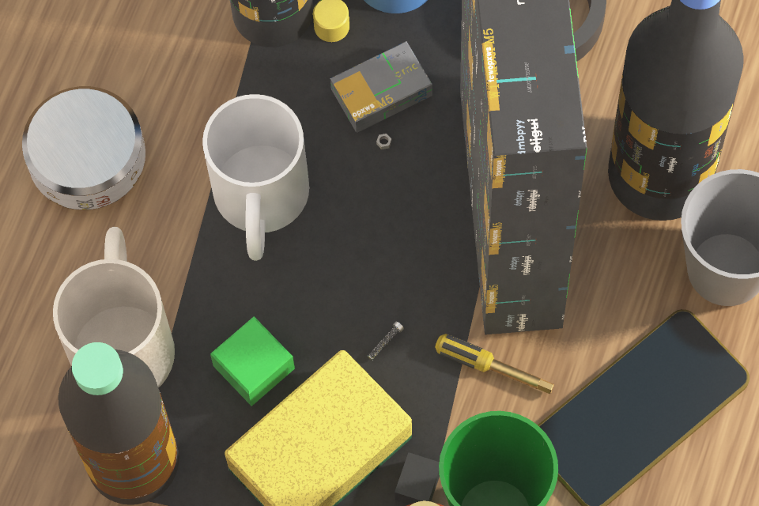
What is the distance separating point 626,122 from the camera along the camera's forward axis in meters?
1.690

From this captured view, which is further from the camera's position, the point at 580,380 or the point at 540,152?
the point at 580,380

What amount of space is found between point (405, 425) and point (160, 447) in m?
0.168

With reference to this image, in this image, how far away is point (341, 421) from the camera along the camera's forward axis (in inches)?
67.22

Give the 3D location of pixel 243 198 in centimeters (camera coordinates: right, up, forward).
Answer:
(-9.3, 3.8, 174.1)

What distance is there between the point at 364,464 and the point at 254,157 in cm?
25.4

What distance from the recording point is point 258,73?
1.845 m

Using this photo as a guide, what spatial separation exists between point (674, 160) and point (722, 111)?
0.063m

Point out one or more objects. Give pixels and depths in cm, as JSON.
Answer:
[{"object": "box", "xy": [381, 87], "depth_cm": 181.6}, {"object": "mug", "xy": [115, 309], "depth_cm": 177.6}]

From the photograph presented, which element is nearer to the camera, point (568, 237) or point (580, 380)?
point (568, 237)

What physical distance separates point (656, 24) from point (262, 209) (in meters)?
0.321

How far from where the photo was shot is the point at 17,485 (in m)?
1.735

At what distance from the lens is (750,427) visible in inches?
68.46

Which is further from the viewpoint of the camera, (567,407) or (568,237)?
(567,407)

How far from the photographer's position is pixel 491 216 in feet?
5.130

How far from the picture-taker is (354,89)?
1816 millimetres

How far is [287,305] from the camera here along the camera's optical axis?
5.835 ft

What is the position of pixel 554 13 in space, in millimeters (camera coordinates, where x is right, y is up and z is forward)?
(104, 143, 1509)
